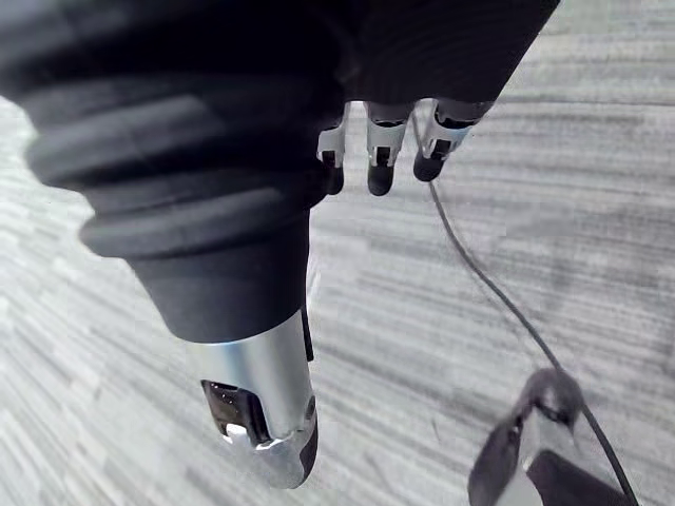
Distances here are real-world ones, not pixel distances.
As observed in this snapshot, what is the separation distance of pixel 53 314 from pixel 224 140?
131.3 centimetres

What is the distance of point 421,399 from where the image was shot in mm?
465

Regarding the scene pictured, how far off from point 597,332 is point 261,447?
47.1 cm

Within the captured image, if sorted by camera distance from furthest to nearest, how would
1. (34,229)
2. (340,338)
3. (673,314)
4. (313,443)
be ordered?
(34,229) → (340,338) → (673,314) → (313,443)

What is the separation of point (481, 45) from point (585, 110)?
0.510m

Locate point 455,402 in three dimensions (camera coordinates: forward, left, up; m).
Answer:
(0.445, -0.175, -0.189)

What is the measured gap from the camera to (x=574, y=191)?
1.403 ft

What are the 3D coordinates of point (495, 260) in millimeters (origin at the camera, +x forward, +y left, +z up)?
(456, -237, 9)

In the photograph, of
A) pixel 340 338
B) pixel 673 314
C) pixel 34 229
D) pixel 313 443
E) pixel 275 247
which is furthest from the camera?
pixel 34 229

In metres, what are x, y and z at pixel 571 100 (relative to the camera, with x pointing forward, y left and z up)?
(0.447, -0.343, 0.237)

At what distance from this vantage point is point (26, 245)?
1.208 meters

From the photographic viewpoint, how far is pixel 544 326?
41.7cm

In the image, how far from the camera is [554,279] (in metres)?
0.421

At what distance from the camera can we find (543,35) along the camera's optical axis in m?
0.478

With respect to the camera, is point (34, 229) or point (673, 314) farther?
point (34, 229)

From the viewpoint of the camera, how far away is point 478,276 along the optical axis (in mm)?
462

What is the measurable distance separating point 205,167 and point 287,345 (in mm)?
41

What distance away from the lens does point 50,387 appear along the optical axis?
934mm

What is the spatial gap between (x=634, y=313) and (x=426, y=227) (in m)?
0.276

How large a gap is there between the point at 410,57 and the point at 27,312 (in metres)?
1.486

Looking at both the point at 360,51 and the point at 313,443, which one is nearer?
the point at 360,51

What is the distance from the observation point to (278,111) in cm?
5.3

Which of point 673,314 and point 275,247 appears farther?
point 673,314
